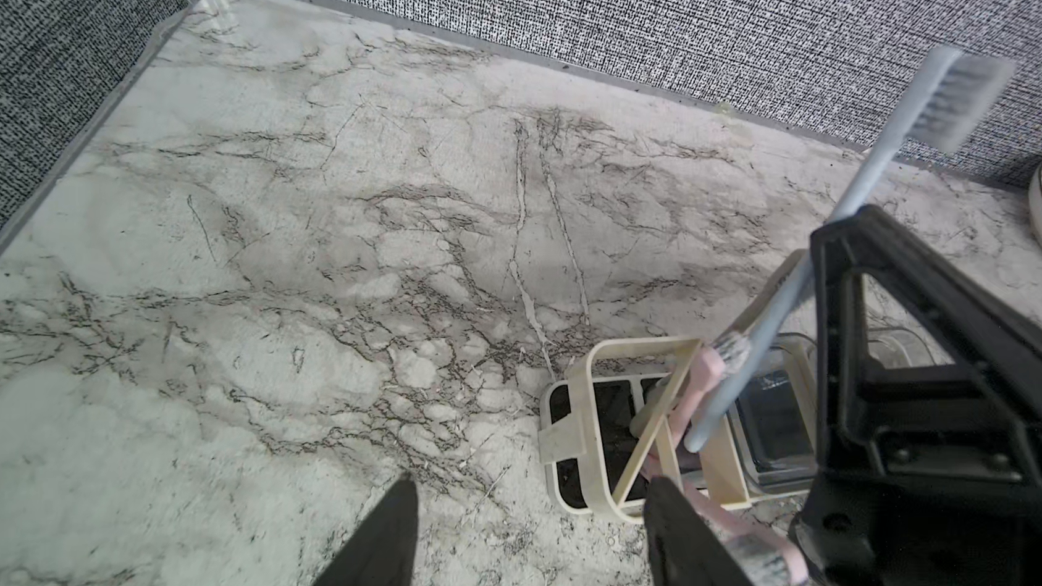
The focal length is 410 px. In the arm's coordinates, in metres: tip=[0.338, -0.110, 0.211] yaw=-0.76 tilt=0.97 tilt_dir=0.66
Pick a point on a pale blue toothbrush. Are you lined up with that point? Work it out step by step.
Pale blue toothbrush: pixel (870, 174)
Spot straight below the gripper: (460, 497)
Error right in the image ≈ 0.100 m
Error up in the image ≈ 0.081 m
Image right, in the arm's axes = (cos(yaw), sin(yaw)) = (cos(-0.76), sin(-0.76)) = (0.725, -0.689)
Image up, in the arm's axes = (-sin(yaw), cos(yaw)) = (0.689, 0.725)
Move = error right × image right + error up × image up = 0.100 × (0.725, -0.689) + 0.081 × (0.689, 0.725) = (0.128, -0.010) m
Goal = tip + move = (0.338, -0.110) + (0.128, -0.010) = (0.466, -0.120) m
Distance to move = √(0.128² + (-0.010)²) = 0.128 m
Lined up (within 0.02 m)? 0.128 ≥ 0.02, so no
